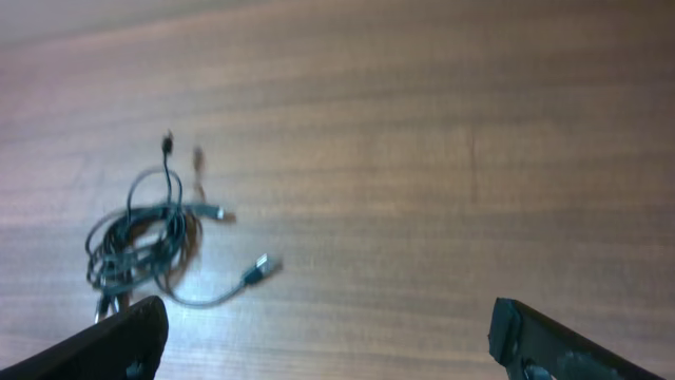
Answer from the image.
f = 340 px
If you want to line up with the small plug at x=266, y=267, is it a left or a right move? Answer in JSON. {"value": "left"}
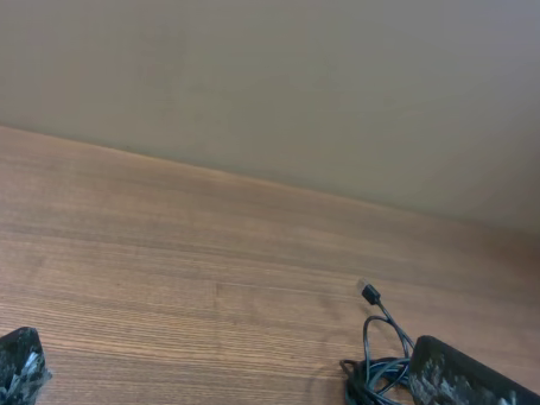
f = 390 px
If you want to line up with the small plug at x=369, y=292, is it a left or a right move? Answer in JSON. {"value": "right"}
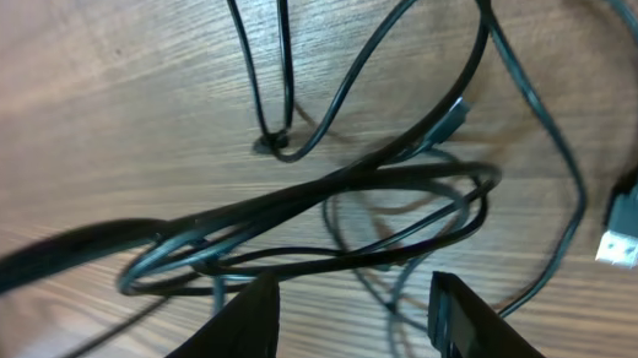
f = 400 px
If you want to line up with the plug at x=632, y=206, is it a left or a right move? Answer in JSON. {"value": "right"}
